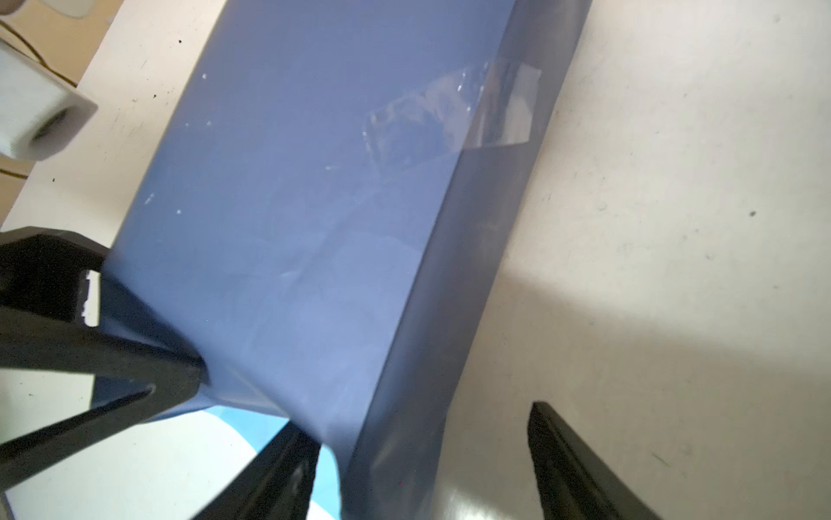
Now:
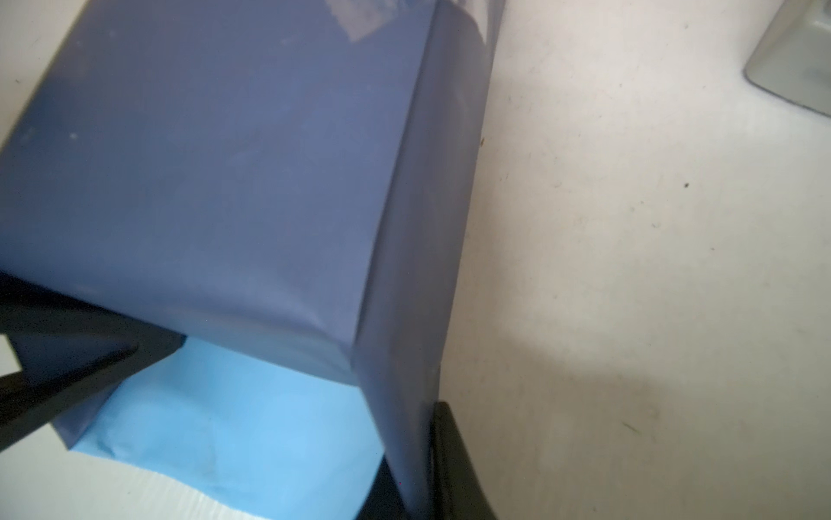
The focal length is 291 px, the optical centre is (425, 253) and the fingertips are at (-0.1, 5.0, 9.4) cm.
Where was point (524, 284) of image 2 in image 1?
[561, 308]
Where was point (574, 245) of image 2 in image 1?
[616, 272]
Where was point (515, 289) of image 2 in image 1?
[551, 312]
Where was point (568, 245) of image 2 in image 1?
[609, 272]
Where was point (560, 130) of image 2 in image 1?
[610, 148]
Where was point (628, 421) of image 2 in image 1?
[657, 453]
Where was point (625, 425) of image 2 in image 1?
[654, 455]
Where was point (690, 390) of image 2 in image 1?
[730, 432]
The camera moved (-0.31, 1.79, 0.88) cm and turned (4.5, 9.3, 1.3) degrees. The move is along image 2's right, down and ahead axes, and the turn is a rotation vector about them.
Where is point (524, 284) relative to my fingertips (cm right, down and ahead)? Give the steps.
Match in image 1: (561, 308)
Lens distortion: small
With the camera's turn undone = (561, 308) rotated by (-4.5, -9.3, -1.3) degrees = (510, 326)
Disparity in y = 326 - 284 = 42 px
Pixels from centre = 326 - 253 = 73 px
Depth = (focal length * move down - pixels from centre * move ahead) / disparity = (291 * 1.79 - 73 * 0.88) / 42 = (520.89 - 64.24) / 42 = 456.65 / 42 = 10.9 cm
Right of the camera = (x - centre x) * depth / focal length = (524 - 425) * 10.9 / 291 = 3.7 cm
Down from the camera = (y - centre y) * depth / focal length = (284 - 253) * 10.9 / 291 = 1.2 cm
Offset = (right, down, depth) - fingertips = (3.7, 1.2, 10.9) - (-0.1, 5.0, 9.4) = (3.8, -3.8, 1.5) cm
If I closed now, would that point be between the fingertips? no
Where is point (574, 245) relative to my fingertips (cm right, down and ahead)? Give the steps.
Match in image 1: (616, 272)
Lens distortion: small
With the camera's turn undone = (616, 272) rotated by (-4.5, -9.3, -1.3) degrees = (556, 289)
Disparity in y = 289 - 245 = 44 px
Pixels from centre = 289 - 253 = 36 px
Depth = (focal length * move down - pixels from centre * move ahead) / disparity = (291 * 1.79 - 36 * 0.88) / 44 = (520.89 - 31.68) / 44 = 489.21 / 44 = 11.1 cm
Right of the camera = (x - centre x) * depth / focal length = (574 - 425) * 11.1 / 291 = 5.7 cm
Down from the camera = (y - centre y) * depth / focal length = (245 - 253) * 11.1 / 291 = -0.3 cm
Offset = (right, down, depth) - fingertips = (5.7, -0.3, 11.1) - (-0.1, 5.0, 9.4) = (5.8, -5.3, 1.7) cm
If I closed now, would that point be between the fingertips? no
